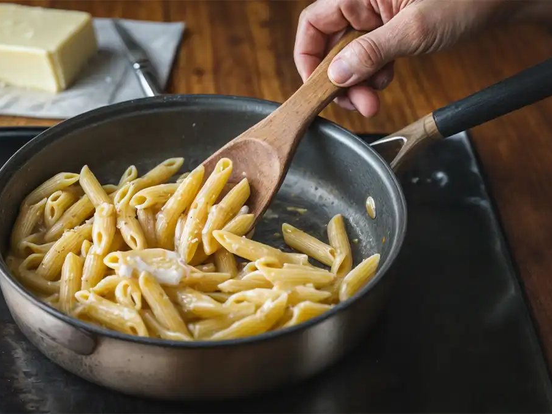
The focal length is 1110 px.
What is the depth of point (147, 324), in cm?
61.7
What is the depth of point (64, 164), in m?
0.735
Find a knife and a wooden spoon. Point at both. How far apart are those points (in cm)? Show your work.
Knife: at (139, 62), depth: about 89.1 cm
Wooden spoon: at (279, 135), depth: about 69.9 cm
Difference across the image: about 12.1 cm
Depth difference = 89.1 - 69.9 = 19.2 cm
Total distance = sqrt(difference across the image^2 + depth difference^2) = sqrt(12.1^2 + 19.2^2) = 22.7 cm
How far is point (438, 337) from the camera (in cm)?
64.9
